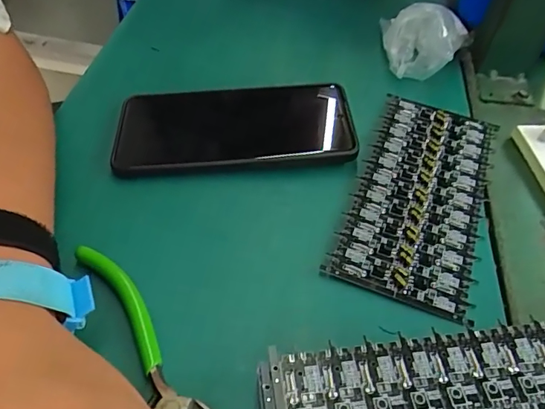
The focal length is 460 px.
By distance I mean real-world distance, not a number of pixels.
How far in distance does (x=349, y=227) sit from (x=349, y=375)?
10.0cm

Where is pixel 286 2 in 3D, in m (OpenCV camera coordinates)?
(0.016, -0.227, 0.519)

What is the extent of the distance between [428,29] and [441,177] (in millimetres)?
133

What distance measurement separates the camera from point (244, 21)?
0.588m

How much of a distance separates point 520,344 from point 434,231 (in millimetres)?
84

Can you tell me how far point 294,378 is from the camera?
0.628ft

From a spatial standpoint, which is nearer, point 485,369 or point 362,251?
point 485,369

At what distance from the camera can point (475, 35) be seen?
387mm

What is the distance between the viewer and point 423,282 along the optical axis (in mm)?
252

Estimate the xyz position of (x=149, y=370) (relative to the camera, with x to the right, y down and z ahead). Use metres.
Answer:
(-0.057, 0.077, 0.212)

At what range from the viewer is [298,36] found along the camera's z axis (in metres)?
0.586

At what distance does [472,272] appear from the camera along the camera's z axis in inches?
10.13

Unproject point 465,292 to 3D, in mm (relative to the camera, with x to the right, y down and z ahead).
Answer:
(104, 48, 249)

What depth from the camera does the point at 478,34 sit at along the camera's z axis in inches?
15.12

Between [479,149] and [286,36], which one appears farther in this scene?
[286,36]

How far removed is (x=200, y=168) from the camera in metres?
0.302

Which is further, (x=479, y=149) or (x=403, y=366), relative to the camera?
(x=479, y=149)

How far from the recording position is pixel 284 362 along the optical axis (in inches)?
7.70

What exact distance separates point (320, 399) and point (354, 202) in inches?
5.17

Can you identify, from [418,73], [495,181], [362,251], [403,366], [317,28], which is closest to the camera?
[403,366]

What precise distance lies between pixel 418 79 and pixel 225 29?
34.3 cm

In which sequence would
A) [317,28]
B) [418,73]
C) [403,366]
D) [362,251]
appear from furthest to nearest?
[317,28] > [418,73] > [362,251] > [403,366]

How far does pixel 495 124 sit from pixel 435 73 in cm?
6.2
